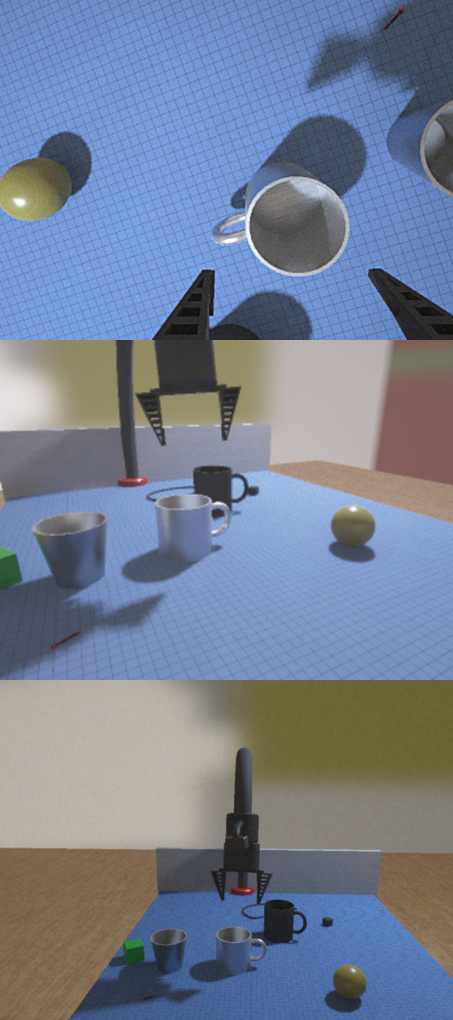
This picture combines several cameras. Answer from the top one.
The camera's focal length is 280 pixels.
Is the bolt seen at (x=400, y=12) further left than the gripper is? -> No.
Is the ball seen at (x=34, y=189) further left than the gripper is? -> Yes.
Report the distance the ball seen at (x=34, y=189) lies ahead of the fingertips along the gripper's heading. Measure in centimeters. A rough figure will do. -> 12cm.
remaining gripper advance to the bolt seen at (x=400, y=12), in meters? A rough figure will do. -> 0.19m.
